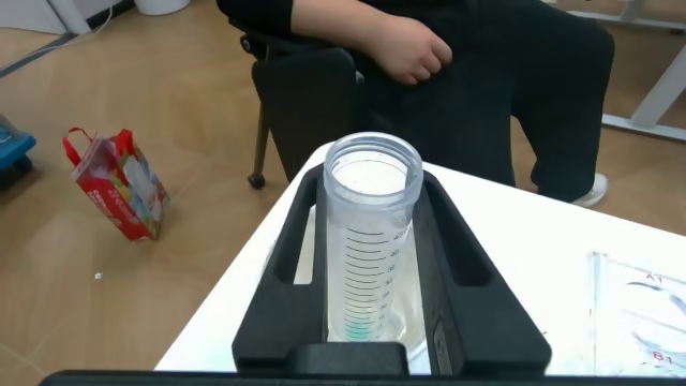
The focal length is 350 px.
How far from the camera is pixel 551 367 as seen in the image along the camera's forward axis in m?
0.194

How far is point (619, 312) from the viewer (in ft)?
0.488

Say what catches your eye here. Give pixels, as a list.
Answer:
- clear graduated tube [369, 252]

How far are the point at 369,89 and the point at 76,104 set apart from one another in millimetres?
1727

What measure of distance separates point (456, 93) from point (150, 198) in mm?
952

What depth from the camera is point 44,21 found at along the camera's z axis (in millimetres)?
2171

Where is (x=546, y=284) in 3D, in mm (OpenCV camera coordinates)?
(137, 61, 225)

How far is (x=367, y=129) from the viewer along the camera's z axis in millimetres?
593

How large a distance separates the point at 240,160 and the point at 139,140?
1.579 ft

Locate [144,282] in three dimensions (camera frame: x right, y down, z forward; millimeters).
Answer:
(-581, 273, 1037)

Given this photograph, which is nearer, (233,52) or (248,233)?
(248,233)

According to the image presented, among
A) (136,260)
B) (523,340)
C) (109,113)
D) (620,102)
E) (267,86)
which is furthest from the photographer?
(109,113)

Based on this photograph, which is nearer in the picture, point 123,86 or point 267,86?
point 267,86

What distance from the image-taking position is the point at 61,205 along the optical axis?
125.4cm

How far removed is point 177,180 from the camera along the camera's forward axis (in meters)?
1.310

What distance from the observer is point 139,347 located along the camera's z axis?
91.1 centimetres

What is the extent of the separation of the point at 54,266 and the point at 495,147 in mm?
1310

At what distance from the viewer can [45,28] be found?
86.73 inches
